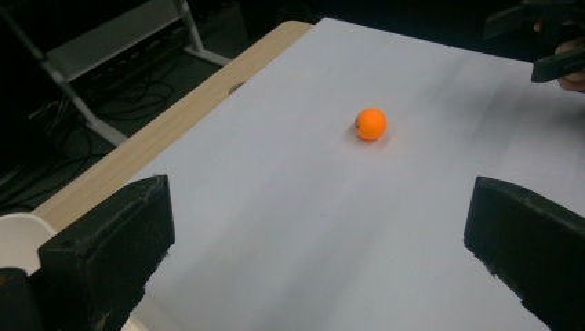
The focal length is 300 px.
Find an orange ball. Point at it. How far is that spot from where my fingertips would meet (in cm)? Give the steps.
Where the fingertips would meet: at (318, 185), depth ≈ 11.4 cm
Orange ball: at (370, 120), depth ≈ 37.4 cm
Forward = object depth − fingertip depth = 37.4 − 11.4 = 26.0 cm
Right of the fingertips ≈ 8.8 cm
Down from the fingertips ≈ -6.4 cm
Total distance = √(forward² + right² + down²) = √(26.0² + 8.8² + (-6.4)²) = 28.2 cm
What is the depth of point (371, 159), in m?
0.384
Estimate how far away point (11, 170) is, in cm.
137.6
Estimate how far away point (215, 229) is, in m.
0.348
